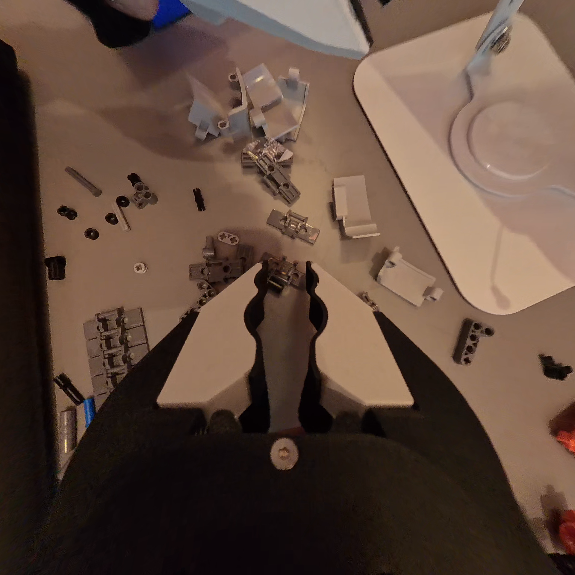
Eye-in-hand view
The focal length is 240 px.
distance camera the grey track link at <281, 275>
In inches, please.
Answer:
That's 6.6 inches.
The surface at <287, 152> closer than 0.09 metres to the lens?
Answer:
No.
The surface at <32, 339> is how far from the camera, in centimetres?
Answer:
Its depth is about 15.2 centimetres.
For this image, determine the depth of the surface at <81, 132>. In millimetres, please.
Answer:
The depth is 185 millimetres.
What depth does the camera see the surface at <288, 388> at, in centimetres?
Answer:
The camera is 16.1 centimetres from the surface at <288, 388>.
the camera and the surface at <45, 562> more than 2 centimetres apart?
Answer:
Yes.
